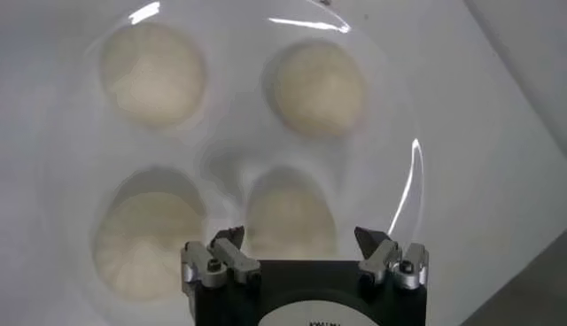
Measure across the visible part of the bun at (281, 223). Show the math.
Real size: about 7.9 cm
Endpoints: (247, 223), (333, 223)
Size in the image = 333 - 247 = 86 px
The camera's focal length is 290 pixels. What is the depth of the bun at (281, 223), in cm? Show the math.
Distance from the camera = focal length * real size / size in the image = 290 * 7.9 / 86 = 26.6 cm
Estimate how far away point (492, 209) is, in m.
0.302
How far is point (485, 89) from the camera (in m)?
0.316
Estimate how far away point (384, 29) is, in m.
0.304
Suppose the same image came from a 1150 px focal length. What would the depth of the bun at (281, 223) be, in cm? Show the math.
Distance from the camera = focal length * real size / size in the image = 1150 * 7.9 / 86 = 105.6 cm
